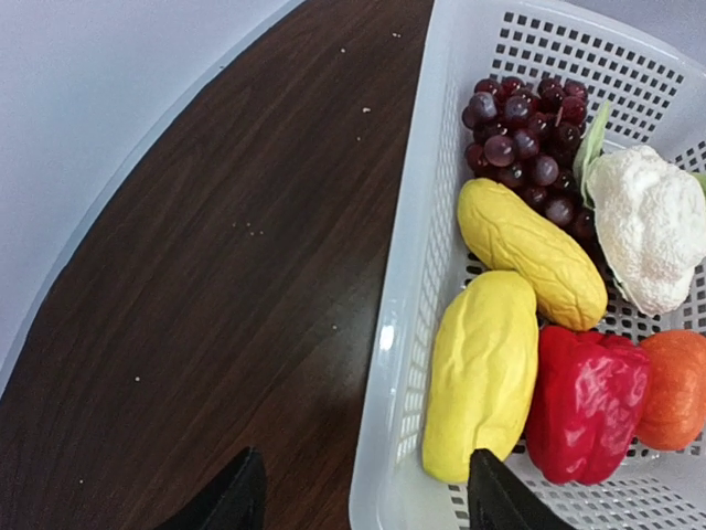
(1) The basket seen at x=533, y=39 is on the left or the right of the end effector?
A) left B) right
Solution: B
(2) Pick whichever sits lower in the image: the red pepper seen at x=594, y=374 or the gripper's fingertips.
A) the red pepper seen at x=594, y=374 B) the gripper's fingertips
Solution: B
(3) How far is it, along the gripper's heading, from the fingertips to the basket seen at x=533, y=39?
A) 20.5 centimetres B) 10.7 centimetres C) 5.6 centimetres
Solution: A
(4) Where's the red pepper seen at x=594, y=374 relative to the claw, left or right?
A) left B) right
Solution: B
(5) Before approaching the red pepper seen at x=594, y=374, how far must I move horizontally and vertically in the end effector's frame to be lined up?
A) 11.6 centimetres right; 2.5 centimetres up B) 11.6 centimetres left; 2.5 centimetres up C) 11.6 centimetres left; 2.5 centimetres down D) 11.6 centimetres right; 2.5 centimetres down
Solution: D
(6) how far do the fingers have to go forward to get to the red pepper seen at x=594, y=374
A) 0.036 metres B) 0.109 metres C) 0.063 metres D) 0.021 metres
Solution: C
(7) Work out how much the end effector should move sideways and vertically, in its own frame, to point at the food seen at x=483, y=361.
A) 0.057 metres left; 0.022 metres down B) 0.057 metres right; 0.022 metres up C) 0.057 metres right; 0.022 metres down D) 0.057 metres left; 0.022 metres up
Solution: C
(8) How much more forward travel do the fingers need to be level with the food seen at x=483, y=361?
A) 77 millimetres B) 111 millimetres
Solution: A
